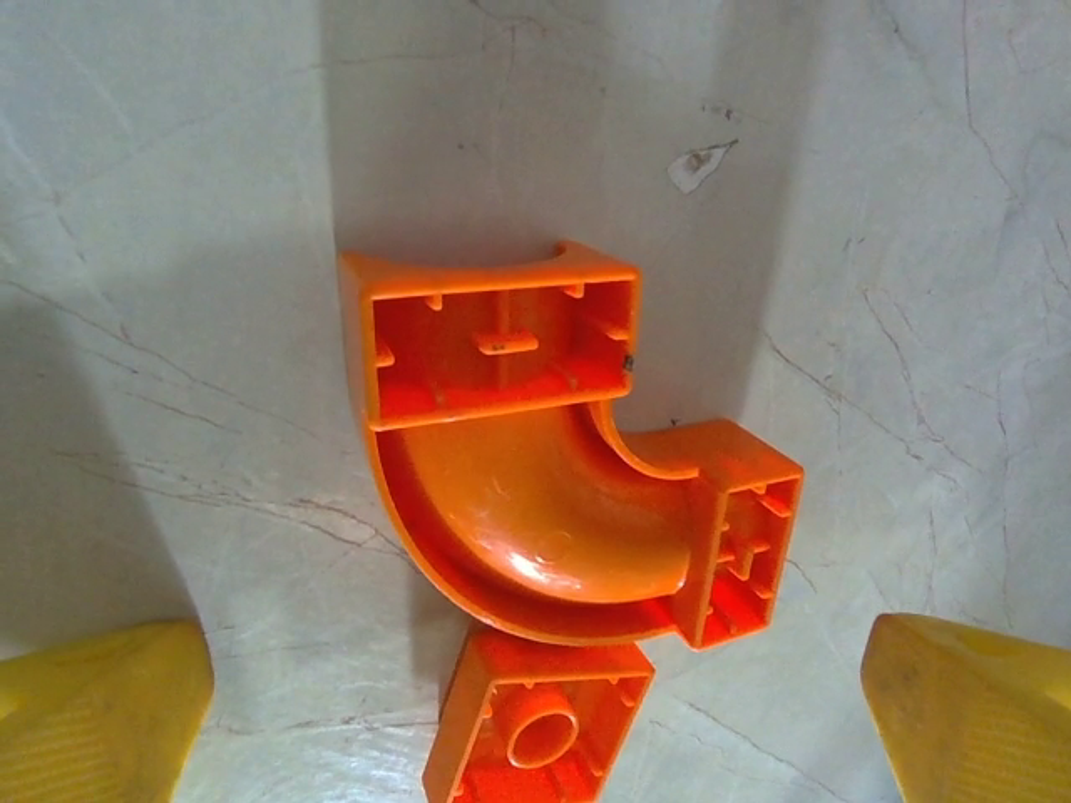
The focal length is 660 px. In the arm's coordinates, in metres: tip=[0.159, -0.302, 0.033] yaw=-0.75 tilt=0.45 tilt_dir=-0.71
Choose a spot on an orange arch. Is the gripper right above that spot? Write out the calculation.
Orange arch: pixel (521, 504)
Where the gripper would land: (517, 631)
Gap right in the image ≈ 0.001 m
Gap up in the image ≈ 0.021 m
Image right, in the arm's axes = (cos(yaw), sin(yaw)) = (cos(-0.75), sin(-0.75)) = (0.732, -0.682)
Image up, in the arm's axes = (-sin(yaw), cos(yaw)) = (0.682, 0.732)
Move = gap right · image right + gap up · image up = 0.001 · (0.732, -0.682) + 0.021 · (0.682, 0.732) = (0.015, 0.015) m
Target = tip + move = (0.159, -0.302) + (0.015, 0.015) = (0.174, -0.287) m
Distance to move = √(0.015² + 0.015²) = 0.021 m
Lined up (within 0.02 m)? 0.021 ≥ 0.02, so no
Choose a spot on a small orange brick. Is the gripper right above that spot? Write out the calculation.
Small orange brick: pixel (539, 736)
Where the gripper would land: (517, 631)
Gap right in the image ≈ 0.005 m
Gap up in the image ≈ -0.027 m
Image right, in the arm's axes = (cos(yaw), sin(yaw)) = (cos(-0.75), sin(-0.75)) = (0.732, -0.682)
Image up, in the arm's axes = (-sin(yaw), cos(yaw)) = (0.682, 0.732)
Move = gap right · image right + gap up · image up = 0.005 · (0.732, -0.682) + (-0.027) · (0.682, 0.732) = (-0.015, -0.023) m
Target = tip + move = (0.159, -0.302) + (-0.015, -0.023) = (0.144, -0.325) m
Distance to move = √((-0.015)² + (-0.023)²) = 0.027 m
Lined up (within 0.02 m)? 0.027 ≥ 0.02, so no
